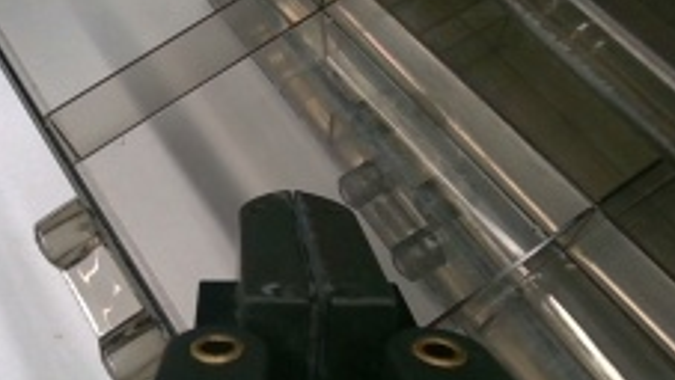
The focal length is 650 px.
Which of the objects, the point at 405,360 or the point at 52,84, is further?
the point at 52,84

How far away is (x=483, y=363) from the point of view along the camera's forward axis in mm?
71

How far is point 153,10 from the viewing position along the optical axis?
9.37 inches

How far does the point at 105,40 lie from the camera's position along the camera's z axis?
0.231 m

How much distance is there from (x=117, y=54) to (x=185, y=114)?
39 mm

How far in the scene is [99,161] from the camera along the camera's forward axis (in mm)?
207

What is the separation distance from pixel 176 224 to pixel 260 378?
14.2 cm

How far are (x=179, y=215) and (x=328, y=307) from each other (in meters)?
0.134

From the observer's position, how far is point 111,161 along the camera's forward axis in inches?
8.18

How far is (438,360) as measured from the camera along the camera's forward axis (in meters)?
0.071

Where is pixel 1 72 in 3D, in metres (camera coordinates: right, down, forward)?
(-0.124, -0.044, 0.222)

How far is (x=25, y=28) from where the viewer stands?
0.233 metres

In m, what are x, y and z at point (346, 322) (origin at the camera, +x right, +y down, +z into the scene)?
(0.001, 0.015, 0.076)

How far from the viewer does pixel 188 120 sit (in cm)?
21.6

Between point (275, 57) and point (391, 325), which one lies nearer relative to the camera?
point (391, 325)

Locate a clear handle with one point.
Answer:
[93,292]

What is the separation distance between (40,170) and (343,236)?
0.152 metres

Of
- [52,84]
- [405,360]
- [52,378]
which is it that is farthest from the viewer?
[52,84]
